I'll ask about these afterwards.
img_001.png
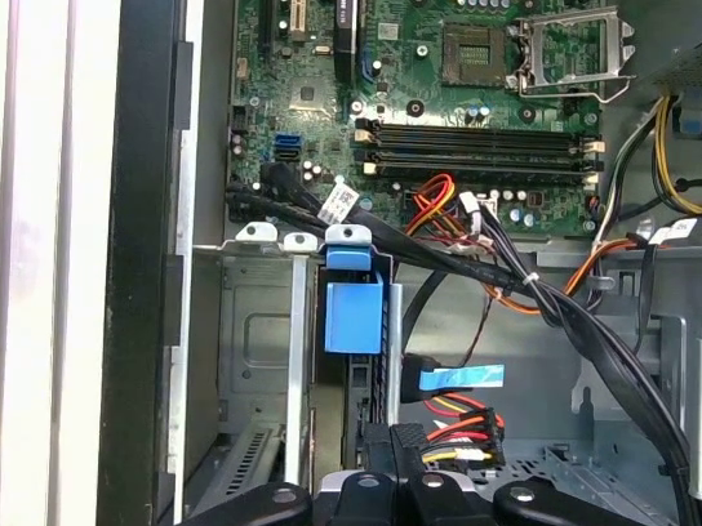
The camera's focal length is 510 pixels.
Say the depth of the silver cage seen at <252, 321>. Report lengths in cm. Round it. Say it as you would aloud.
thirty-five centimetres

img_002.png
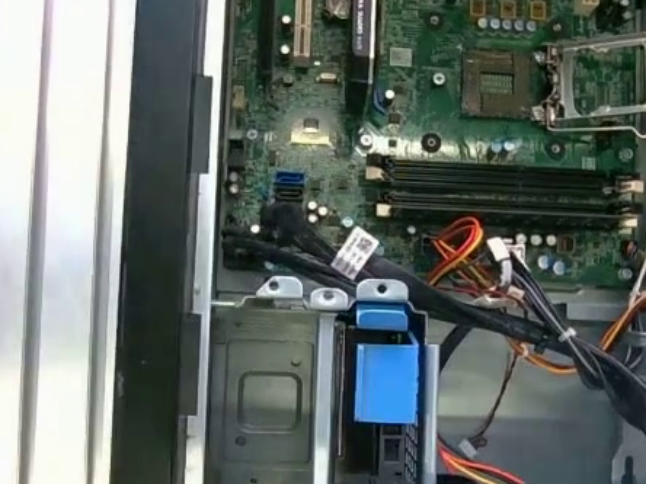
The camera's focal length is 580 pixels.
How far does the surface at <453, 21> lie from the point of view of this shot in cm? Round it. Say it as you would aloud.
thirty-five centimetres

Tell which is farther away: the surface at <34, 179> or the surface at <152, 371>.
the surface at <34, 179>

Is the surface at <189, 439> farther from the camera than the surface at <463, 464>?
no

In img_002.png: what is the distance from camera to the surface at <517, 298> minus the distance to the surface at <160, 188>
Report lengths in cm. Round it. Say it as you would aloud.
ten centimetres

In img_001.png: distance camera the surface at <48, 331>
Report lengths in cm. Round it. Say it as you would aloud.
thirty-five centimetres

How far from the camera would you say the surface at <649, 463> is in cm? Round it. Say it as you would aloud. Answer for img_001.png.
twenty-eight centimetres

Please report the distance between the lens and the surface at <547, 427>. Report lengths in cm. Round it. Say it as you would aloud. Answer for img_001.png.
thirty-five centimetres

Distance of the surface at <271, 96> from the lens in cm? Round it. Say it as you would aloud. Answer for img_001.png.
thirty-three centimetres

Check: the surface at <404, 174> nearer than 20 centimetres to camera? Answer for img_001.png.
no

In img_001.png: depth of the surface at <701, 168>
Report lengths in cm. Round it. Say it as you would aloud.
thirty-five centimetres

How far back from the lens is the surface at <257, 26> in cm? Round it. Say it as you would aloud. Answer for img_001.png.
thirty-three centimetres

